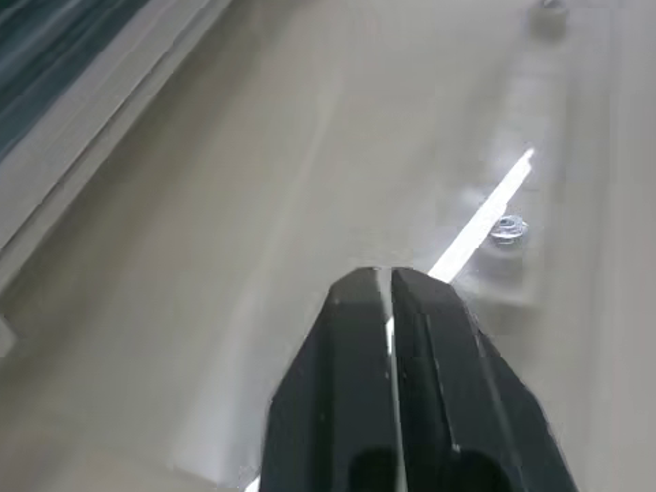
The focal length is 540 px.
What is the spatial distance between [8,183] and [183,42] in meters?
0.079

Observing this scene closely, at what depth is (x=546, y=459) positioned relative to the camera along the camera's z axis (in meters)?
0.059

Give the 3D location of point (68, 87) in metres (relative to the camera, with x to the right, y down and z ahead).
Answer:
(-0.072, -0.044, 0.152)

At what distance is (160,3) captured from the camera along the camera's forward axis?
0.178m

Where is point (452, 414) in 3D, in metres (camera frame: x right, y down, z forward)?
(0.014, 0.019, 0.061)

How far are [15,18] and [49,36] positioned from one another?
0.041ft

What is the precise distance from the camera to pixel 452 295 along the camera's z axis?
0.080m

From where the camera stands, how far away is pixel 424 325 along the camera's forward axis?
0.072 m

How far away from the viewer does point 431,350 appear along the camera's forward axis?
6.8cm

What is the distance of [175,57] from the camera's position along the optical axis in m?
0.180

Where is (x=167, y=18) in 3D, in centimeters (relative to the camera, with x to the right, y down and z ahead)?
(-5.2, -7.4, 17.6)

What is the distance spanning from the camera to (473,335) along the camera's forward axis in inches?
2.75

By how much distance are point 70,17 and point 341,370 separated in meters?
0.161

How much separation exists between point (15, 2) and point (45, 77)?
0.037 meters

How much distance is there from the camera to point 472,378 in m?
0.064

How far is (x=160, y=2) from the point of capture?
179 millimetres
